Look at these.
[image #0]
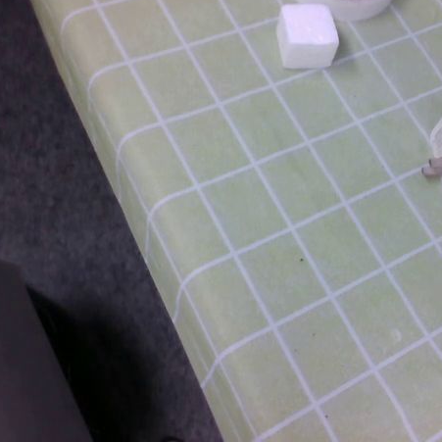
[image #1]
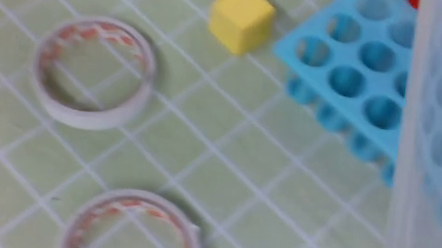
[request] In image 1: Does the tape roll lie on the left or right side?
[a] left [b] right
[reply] [a]
